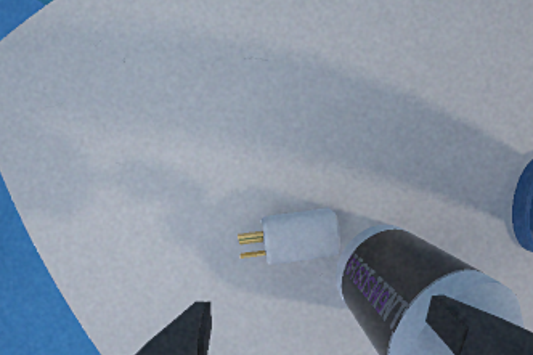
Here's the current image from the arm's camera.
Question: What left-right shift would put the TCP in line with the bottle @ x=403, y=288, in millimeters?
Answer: I'd say 46 millimeters to the right.

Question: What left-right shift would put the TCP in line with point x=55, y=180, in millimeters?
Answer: I'd say 166 millimeters to the left.

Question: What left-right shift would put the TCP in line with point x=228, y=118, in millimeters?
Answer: I'd say 40 millimeters to the left.

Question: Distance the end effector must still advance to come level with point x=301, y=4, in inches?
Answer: 4.8 inches more.

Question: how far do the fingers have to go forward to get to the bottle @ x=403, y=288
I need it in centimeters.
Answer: Roughly 3.1 centimeters ahead of the tips.

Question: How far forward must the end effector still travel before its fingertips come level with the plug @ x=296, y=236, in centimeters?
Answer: Close to 8.8 centimeters.

